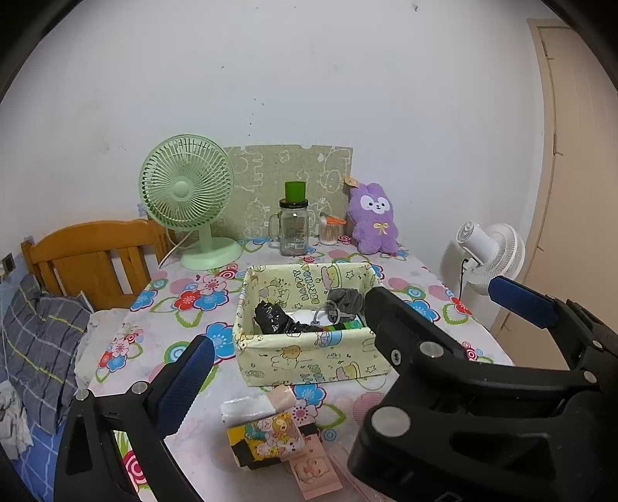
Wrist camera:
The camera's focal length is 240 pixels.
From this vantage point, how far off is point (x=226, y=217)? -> approx. 0.678 m
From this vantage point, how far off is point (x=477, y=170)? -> approx. 0.717 m
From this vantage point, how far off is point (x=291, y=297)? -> approx. 0.383 m
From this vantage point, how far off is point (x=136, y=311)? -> approx. 0.387 m
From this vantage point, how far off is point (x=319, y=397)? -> approx. 0.270 m
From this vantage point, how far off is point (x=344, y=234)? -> approx. 0.761 m
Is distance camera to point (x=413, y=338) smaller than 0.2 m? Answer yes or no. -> yes
